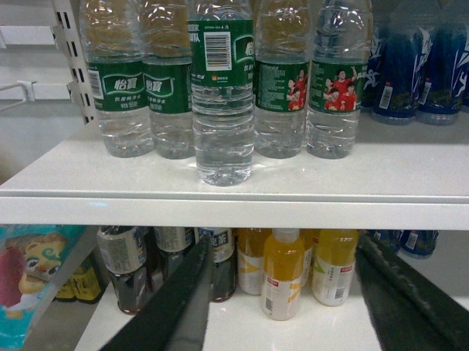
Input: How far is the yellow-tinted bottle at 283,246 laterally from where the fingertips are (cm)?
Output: 3.3cm right
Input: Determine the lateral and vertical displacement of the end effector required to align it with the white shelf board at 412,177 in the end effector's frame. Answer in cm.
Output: 17.4cm right / 11.2cm down
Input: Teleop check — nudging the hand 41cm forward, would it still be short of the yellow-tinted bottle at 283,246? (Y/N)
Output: N
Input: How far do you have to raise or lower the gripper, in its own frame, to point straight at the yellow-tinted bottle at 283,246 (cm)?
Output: 25.3cm down
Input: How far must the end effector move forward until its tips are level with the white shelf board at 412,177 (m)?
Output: Roughly 0.233m
